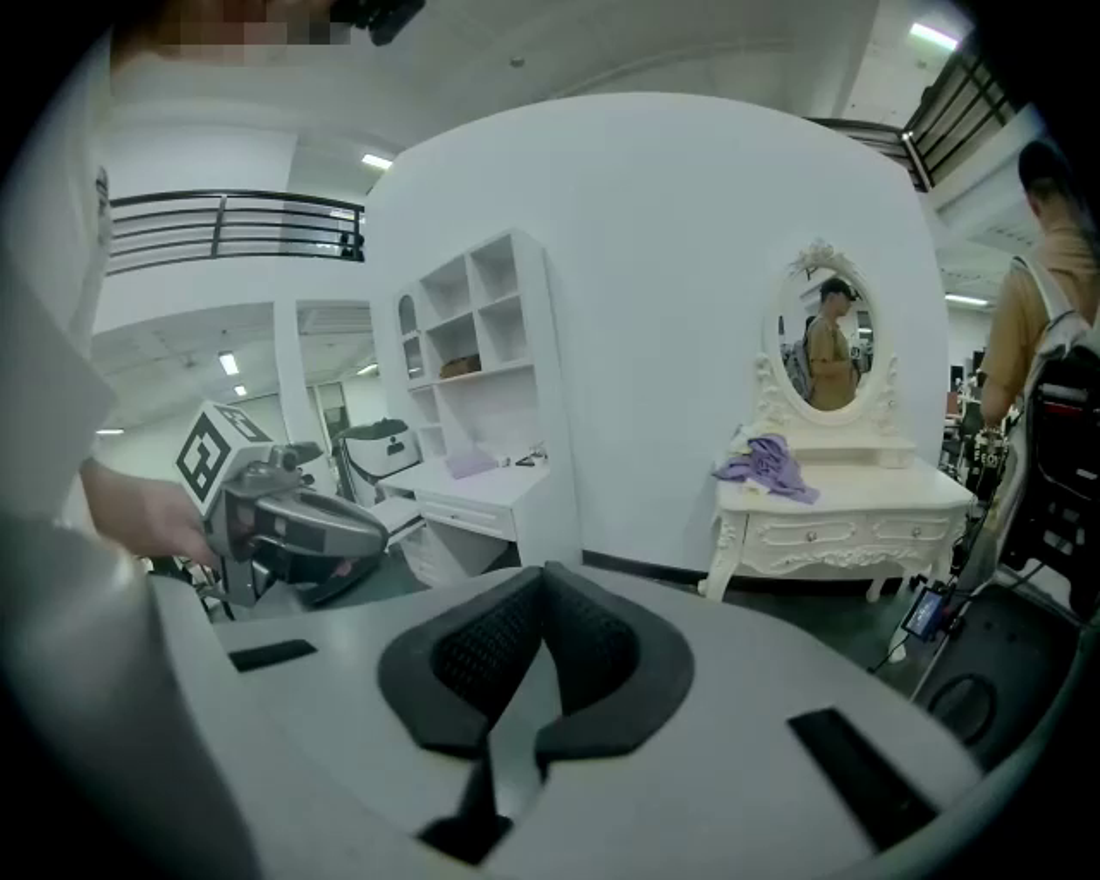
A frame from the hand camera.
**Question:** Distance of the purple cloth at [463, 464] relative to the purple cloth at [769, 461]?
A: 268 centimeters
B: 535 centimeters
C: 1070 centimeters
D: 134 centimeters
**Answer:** D: 134 centimeters

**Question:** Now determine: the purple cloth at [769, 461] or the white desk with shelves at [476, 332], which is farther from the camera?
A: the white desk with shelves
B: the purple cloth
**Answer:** A: the white desk with shelves

